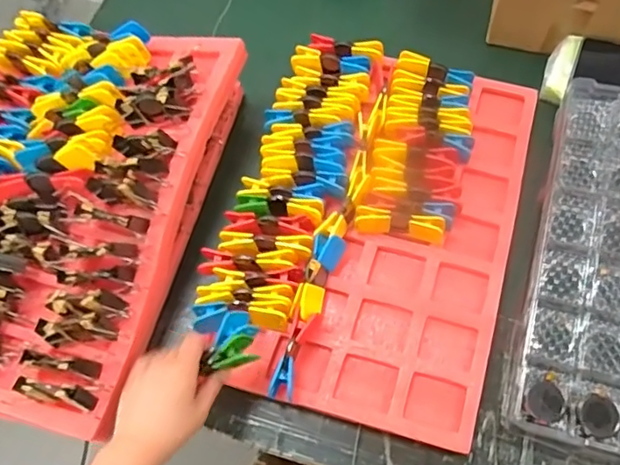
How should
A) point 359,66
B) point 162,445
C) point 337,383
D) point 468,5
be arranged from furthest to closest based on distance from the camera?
point 468,5 > point 359,66 > point 337,383 > point 162,445

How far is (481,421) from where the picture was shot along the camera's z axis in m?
0.607

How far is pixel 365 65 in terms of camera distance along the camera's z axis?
770 millimetres

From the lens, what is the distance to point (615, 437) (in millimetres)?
554

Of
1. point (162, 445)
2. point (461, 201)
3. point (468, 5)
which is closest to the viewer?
point (162, 445)

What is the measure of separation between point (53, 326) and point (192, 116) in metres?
0.278

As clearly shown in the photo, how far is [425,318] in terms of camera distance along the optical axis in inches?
25.23

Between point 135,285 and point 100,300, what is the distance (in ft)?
0.129

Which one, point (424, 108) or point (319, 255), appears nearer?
point (319, 255)

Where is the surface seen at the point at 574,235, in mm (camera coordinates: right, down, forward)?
(317, 3, 628)

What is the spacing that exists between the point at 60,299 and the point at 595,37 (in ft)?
2.550

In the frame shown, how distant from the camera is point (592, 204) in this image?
0.636 m

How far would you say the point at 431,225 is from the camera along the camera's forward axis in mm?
658

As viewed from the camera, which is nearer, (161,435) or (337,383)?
(161,435)

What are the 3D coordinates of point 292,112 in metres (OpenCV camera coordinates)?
(-0.022, -0.158, 0.733)

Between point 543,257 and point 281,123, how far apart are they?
0.371 meters

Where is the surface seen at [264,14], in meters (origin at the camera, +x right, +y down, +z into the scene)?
(-0.074, -0.361, 0.925)

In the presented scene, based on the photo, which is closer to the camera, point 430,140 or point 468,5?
point 430,140

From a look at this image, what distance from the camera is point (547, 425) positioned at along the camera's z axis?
0.565 m

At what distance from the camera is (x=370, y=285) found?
667 mm

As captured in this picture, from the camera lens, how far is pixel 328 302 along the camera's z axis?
66.5cm

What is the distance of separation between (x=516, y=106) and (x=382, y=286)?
1.075 ft

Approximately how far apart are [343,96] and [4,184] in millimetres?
424
